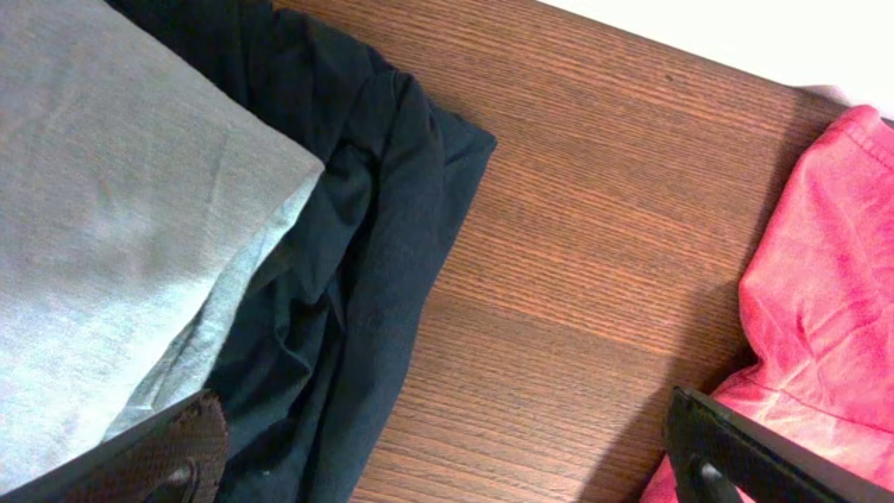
Give me the fingertip distance to the shirt sleeve at column 824, row 281.
9.1 inches

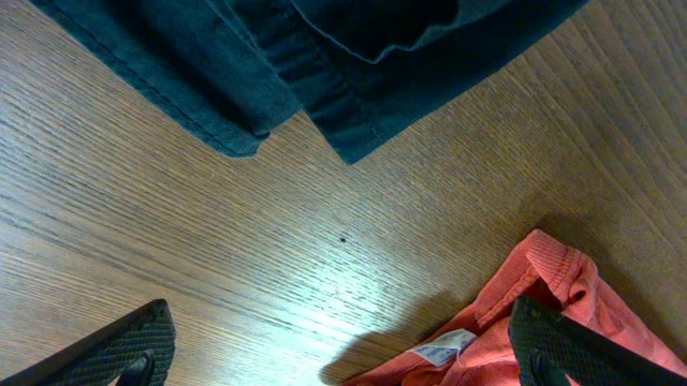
Give me the fingertip distance to the dark navy garment at column 354, row 74.
2.5 inches

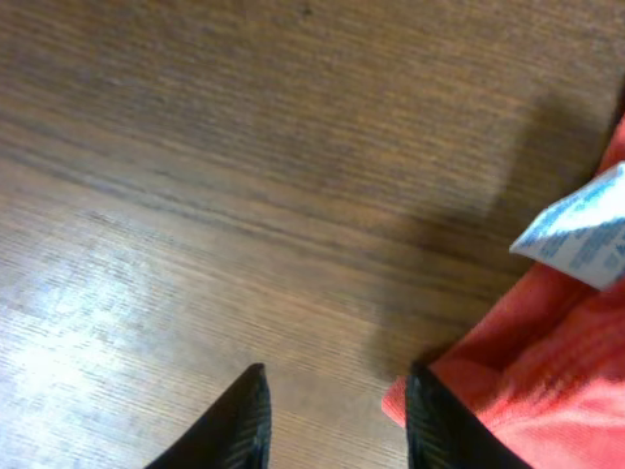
Give me the fingertip distance to the white care label at column 607, row 224.
3.2 inches

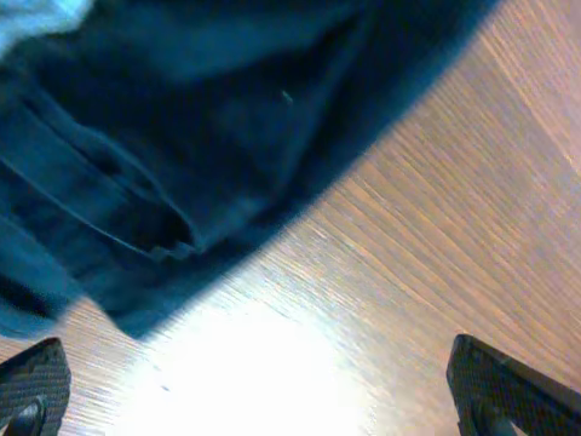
Give me the fingertip distance to the navy garment at column 176, row 144.
2.3 inches

